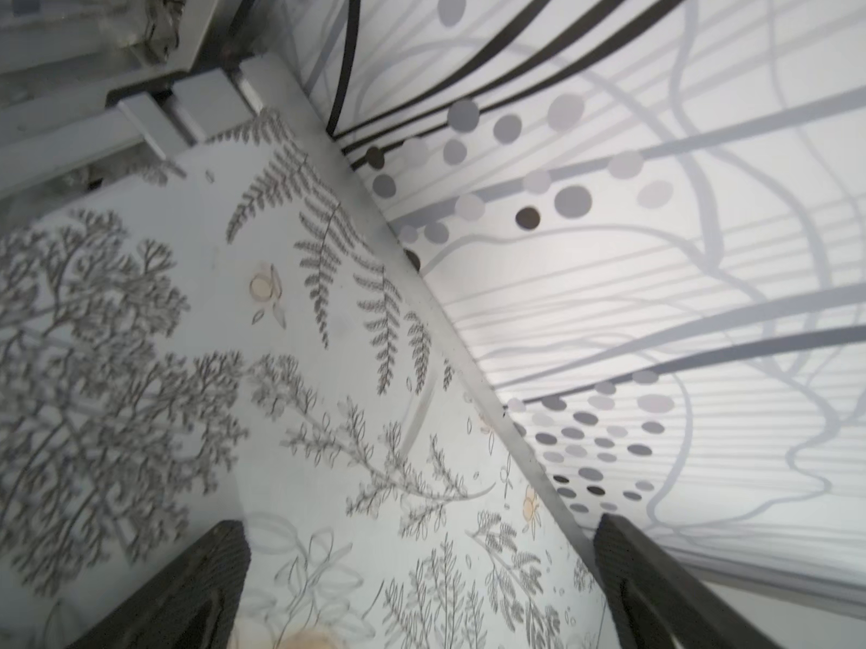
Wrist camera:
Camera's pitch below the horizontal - 37°
